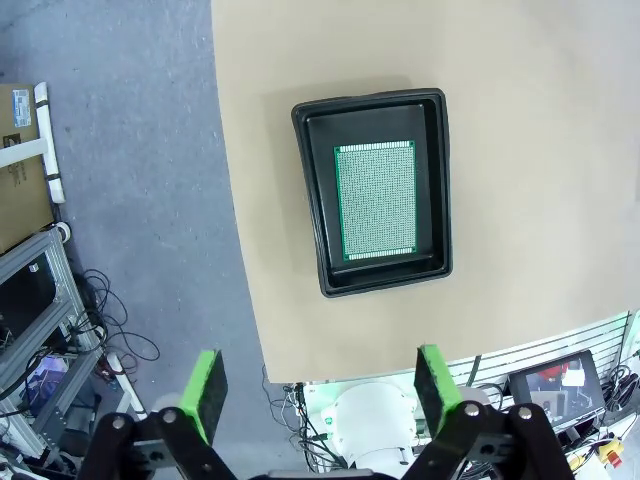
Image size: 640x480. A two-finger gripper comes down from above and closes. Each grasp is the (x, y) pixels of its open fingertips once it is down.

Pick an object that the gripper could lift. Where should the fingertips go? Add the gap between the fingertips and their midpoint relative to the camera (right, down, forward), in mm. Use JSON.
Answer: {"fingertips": [[298, 205], [331, 200]], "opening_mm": 32, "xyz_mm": [-5, -40, 347]}

